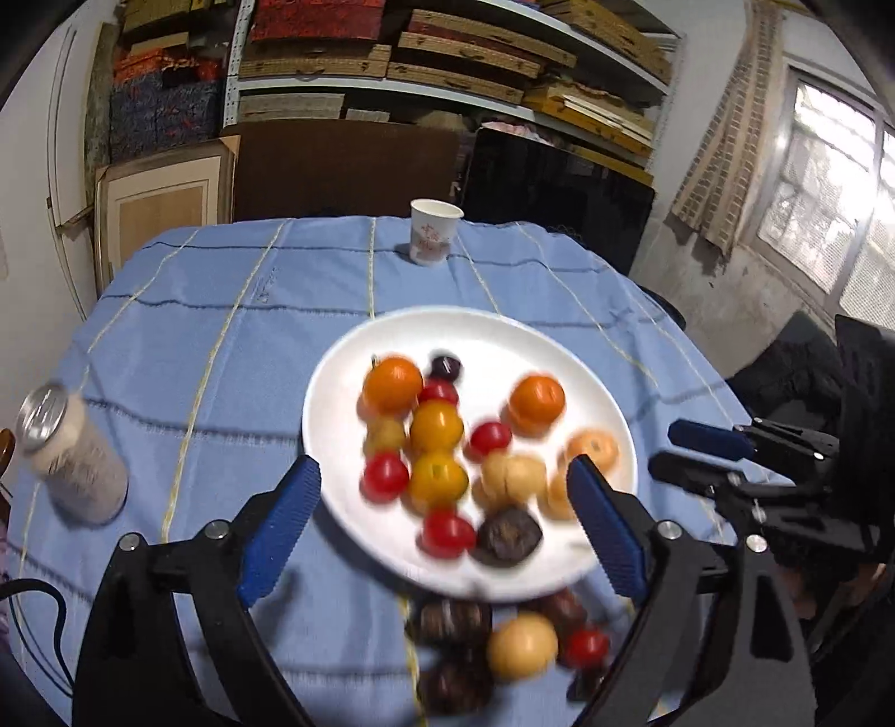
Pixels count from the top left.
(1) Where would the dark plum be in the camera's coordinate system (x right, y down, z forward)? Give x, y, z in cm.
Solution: (0.3, 0.0, 26.9)
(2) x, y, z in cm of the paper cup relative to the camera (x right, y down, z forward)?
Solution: (-1.1, -18.2, 43.6)
